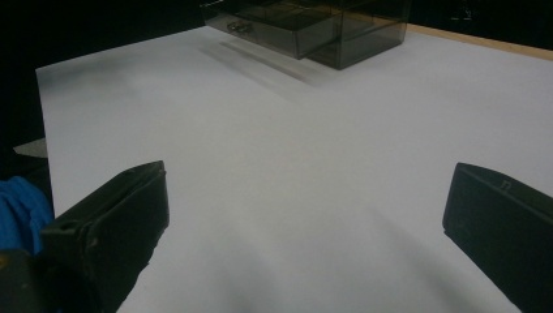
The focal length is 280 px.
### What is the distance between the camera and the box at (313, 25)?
30 centimeters.

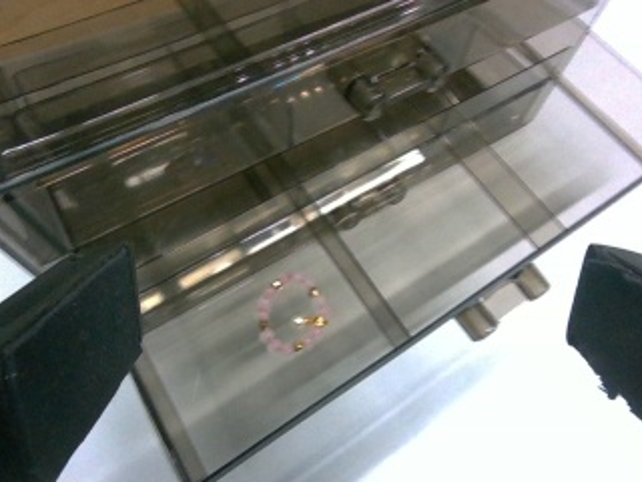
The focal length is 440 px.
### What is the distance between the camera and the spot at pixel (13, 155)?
10 centimeters.

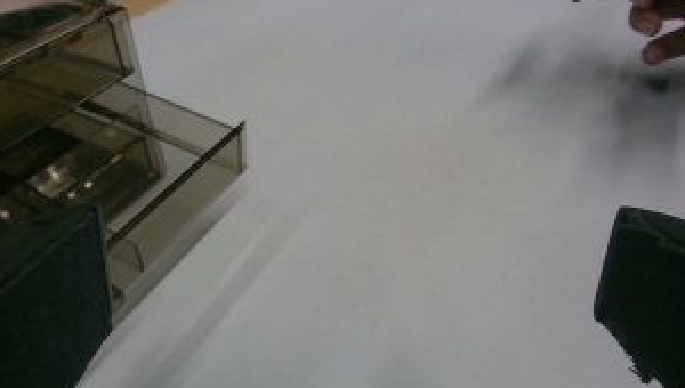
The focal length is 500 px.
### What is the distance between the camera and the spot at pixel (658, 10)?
36 centimeters.

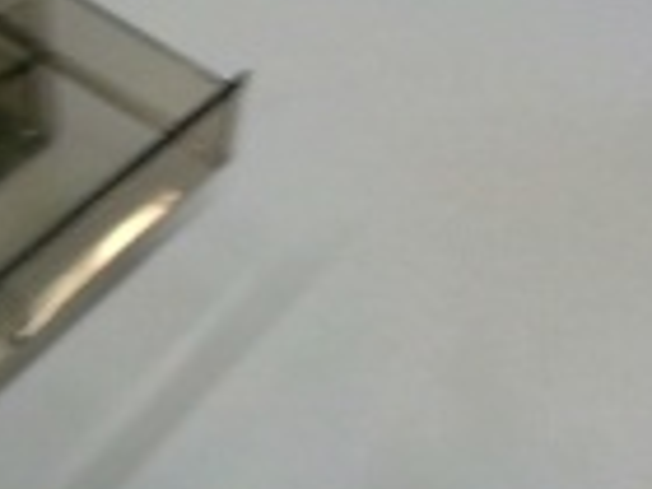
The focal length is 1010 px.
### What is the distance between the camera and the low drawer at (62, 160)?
30 centimeters.

